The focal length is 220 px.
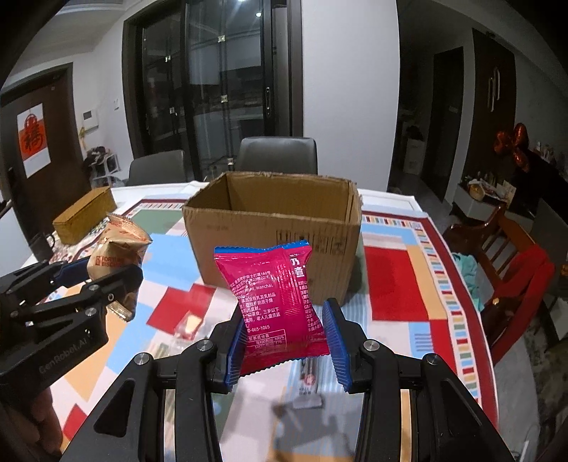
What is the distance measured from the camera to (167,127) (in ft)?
4.884

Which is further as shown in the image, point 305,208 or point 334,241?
point 305,208

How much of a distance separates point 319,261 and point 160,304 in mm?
271

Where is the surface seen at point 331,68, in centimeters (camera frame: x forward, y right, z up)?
(95.1, 25.4, 102.7)

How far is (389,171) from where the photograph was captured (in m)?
1.277

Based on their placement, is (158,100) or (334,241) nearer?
(334,241)

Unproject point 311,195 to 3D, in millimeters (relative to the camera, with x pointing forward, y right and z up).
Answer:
(361, 40, 83)

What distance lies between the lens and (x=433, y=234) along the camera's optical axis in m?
0.464

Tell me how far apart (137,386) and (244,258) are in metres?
0.081

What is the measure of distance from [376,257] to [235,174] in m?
0.307

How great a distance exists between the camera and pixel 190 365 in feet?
0.197

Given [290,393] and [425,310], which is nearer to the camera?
[290,393]

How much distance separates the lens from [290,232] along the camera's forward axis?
24.4 cm

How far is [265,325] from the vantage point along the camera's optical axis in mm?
93

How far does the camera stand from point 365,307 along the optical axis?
1.019ft

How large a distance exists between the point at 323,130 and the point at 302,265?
1329mm

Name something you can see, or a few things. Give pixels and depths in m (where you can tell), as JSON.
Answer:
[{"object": "red wooden chair", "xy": [515, 270]}, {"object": "cardboard box", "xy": [277, 231], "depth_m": 0.247}, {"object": "gold packet", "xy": [117, 249], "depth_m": 0.119}, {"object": "pink snack packet", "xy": [277, 295], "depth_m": 0.099}]

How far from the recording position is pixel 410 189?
2.498m
